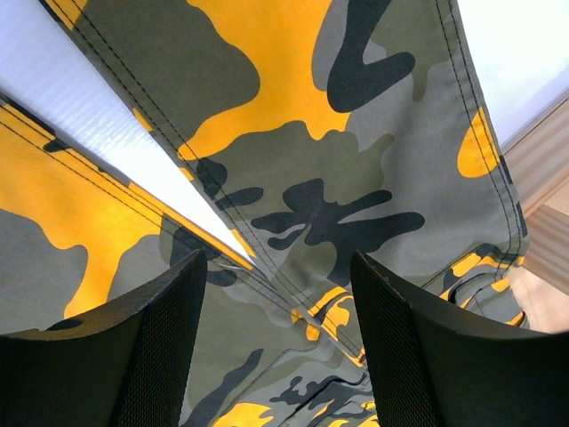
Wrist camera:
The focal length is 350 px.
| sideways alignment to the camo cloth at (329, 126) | right: 3.0 cm |
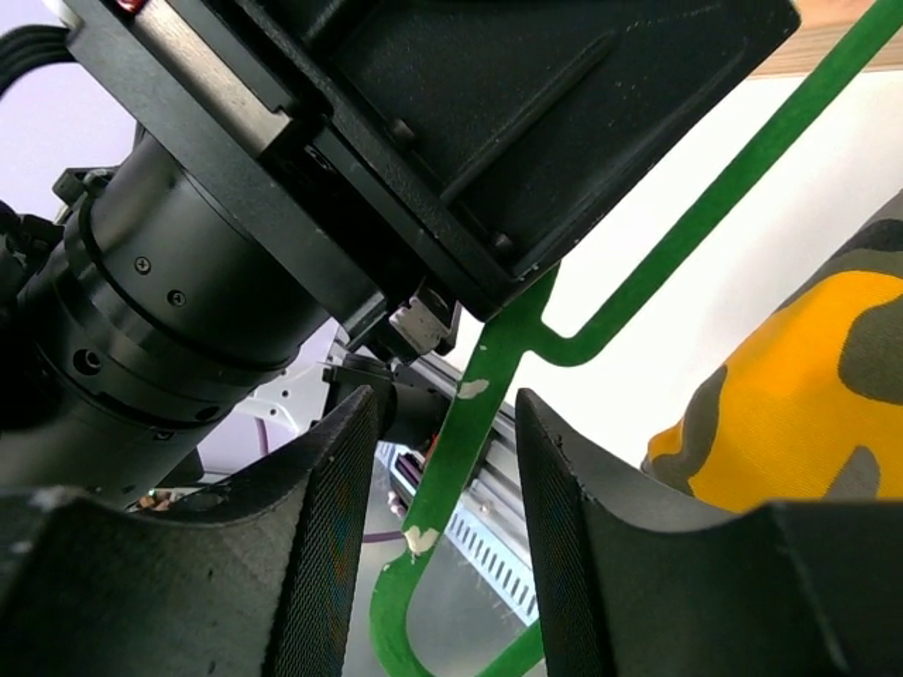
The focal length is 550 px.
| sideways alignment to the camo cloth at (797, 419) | right: 9.4 cm |
